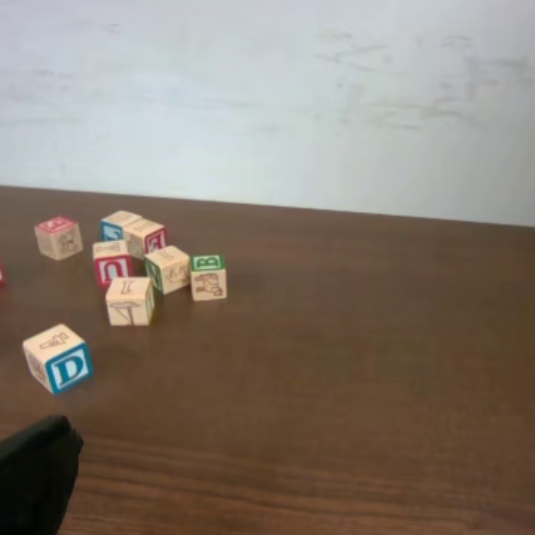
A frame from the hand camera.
Does the pale tan-marked cube located at (58, 231) surpass 0.02 m in width?
Options: No | Yes
Yes
Please determine how far apart the pale tan-marked cube located at (58, 231) and the red-faced cube located at (110, 253) are.
Options: 0.512 m | 0.078 m | 0.146 m | 0.274 m
0.078 m
